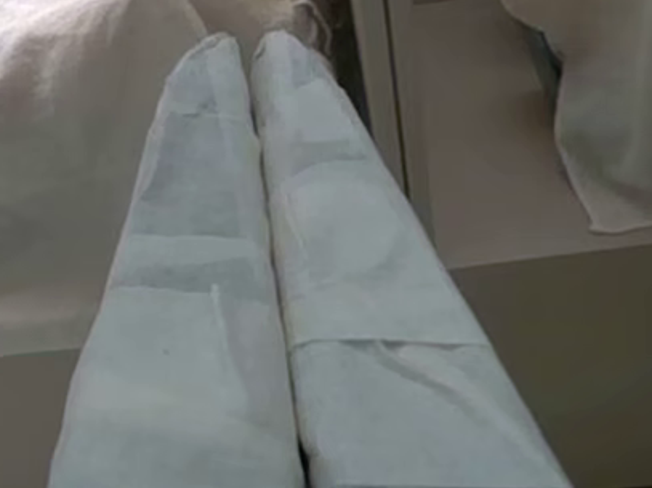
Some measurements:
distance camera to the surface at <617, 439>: 104 cm
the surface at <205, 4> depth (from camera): 77 cm
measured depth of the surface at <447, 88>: 96 cm
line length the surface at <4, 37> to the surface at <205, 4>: 17 cm
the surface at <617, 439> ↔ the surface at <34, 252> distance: 57 cm
